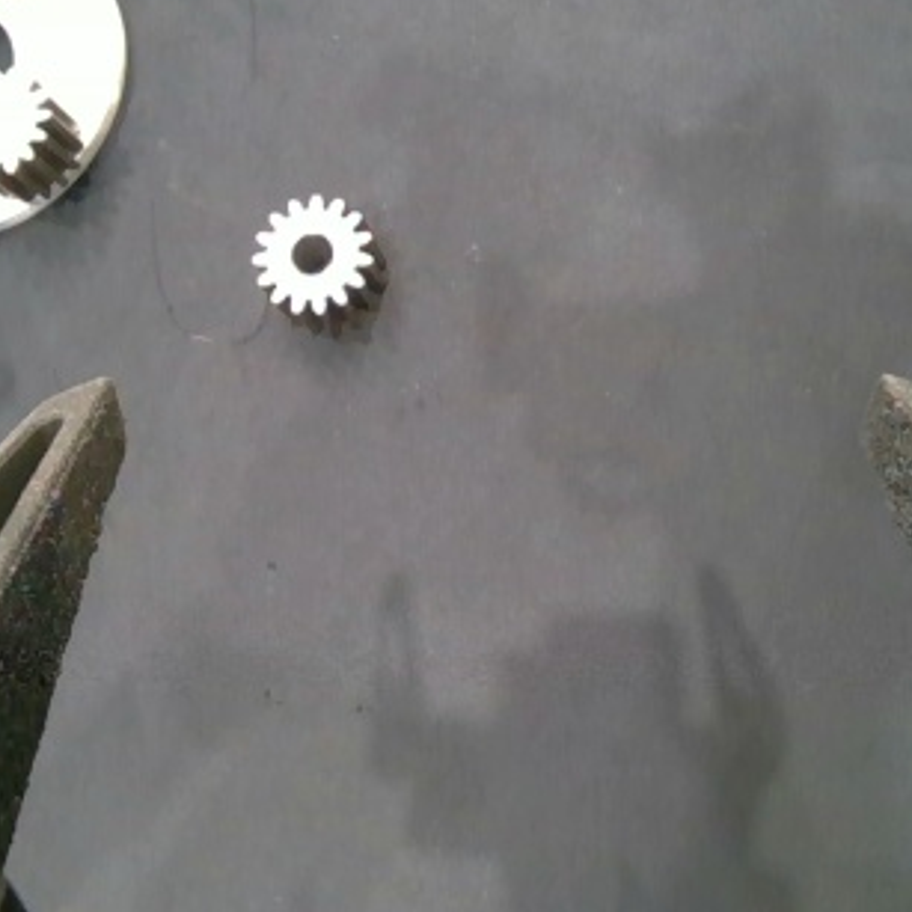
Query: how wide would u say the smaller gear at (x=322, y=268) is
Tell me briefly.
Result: Approximately 40 millimetres.
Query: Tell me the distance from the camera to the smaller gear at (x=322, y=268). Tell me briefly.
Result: Depth: 334 millimetres.
